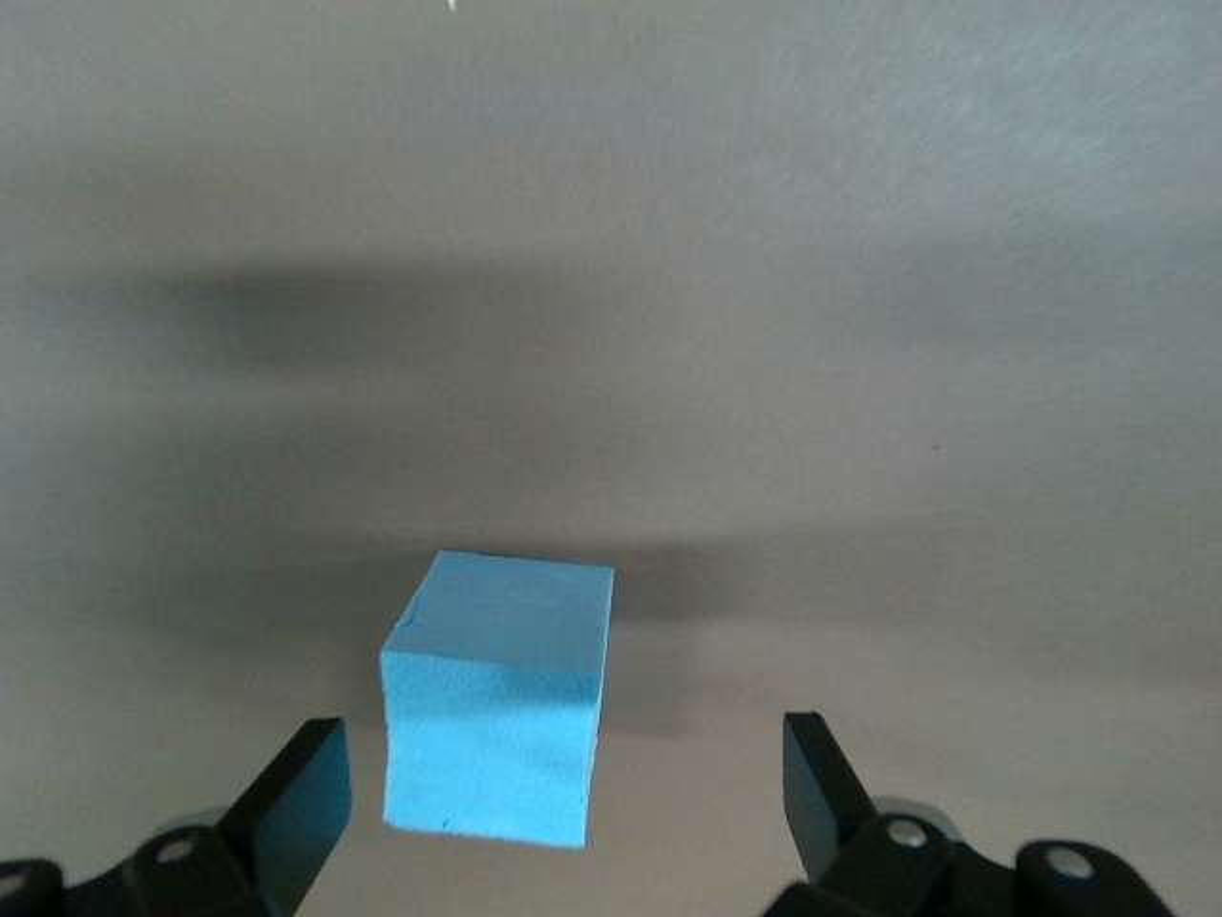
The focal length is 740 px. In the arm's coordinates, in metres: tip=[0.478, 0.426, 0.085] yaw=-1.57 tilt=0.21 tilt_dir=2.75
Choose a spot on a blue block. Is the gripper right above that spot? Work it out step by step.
Blue block: at (493, 658)
Where the gripper would land: (583, 651)
Gap right in the image ≈ -0.022 m
Gap up in the image ≈ 0.001 m
Image right, in the arm's axes = (cos(yaw), sin(yaw)) = (cos(-1.57), sin(-1.57)) = (0.001, -1.000)
Image up, in the arm's axes = (-sin(yaw), cos(yaw)) = (1.000, 0.001)
Move = gap right × image right + gap up × image up = -0.022 × (0.001, -1.000) + 0.001 × (1.000, 0.001) = (0.001, 0.022) m
Goal = tip + move = (0.478, 0.426) + (0.001, 0.022) = (0.479, 0.448) m
Length of the move = √(0.001² + 0.022²) = 0.022 m
Lined up (within 0.02 m)? 0.022 ≥ 0.02, so no
